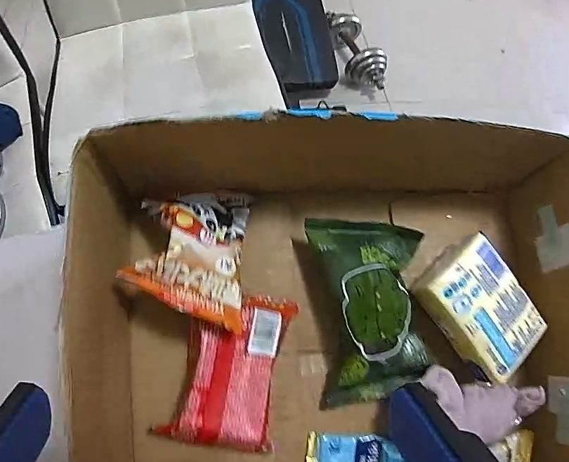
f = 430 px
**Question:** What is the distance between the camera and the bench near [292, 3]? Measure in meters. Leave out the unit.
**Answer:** 1.076

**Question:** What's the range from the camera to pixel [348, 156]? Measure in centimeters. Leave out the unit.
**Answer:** 27.4

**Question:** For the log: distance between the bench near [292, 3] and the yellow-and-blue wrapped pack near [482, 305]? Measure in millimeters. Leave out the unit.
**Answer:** 1050

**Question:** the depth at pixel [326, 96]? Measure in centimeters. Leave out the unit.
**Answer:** 113.5

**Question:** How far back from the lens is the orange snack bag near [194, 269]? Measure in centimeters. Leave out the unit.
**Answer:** 25.6

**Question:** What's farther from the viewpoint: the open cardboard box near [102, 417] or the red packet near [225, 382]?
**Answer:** red packet

